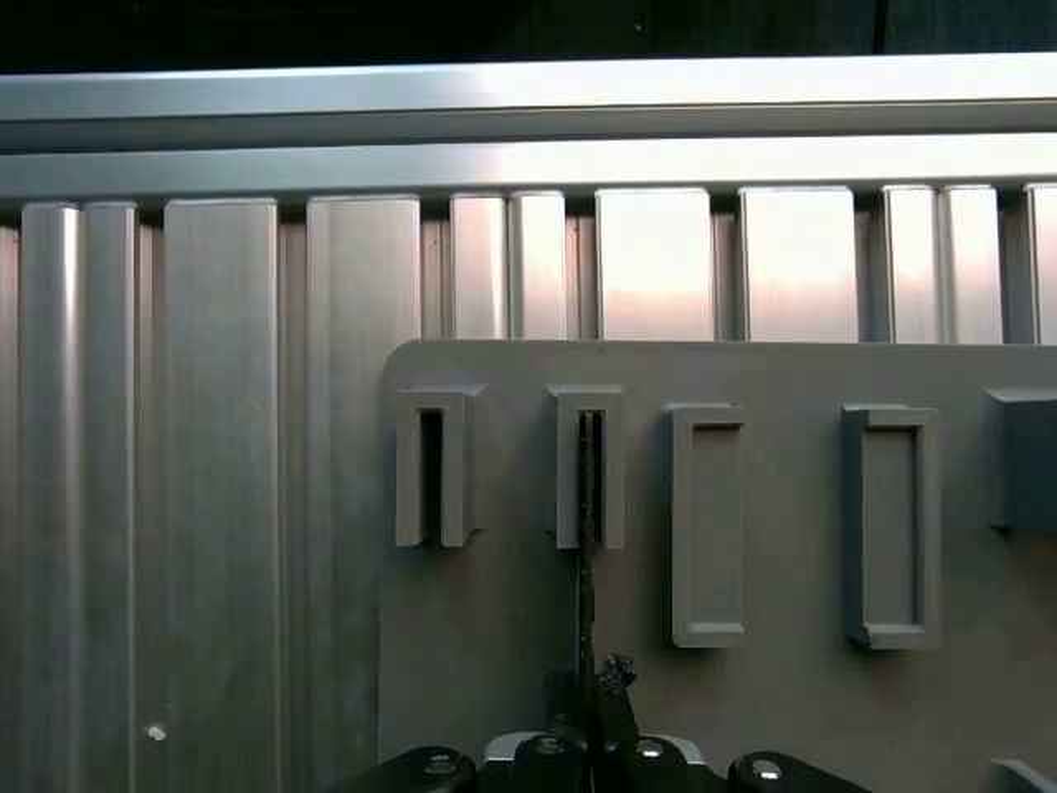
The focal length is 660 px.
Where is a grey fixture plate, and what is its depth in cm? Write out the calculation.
Pixel: (915, 717)
Edge pixels: (718, 764), (721, 344)
Size in pixels = √((721 − 718)² + (764 − 344)²) = 420 px
Physical size ≈ 10.9 cm
Depth = focal length × physical size ÷ size in pixels = 660 × 10.9 ÷ 420 = 17.1 cm
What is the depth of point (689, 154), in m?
0.177
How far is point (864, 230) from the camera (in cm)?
17.8
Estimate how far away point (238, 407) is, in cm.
17.6
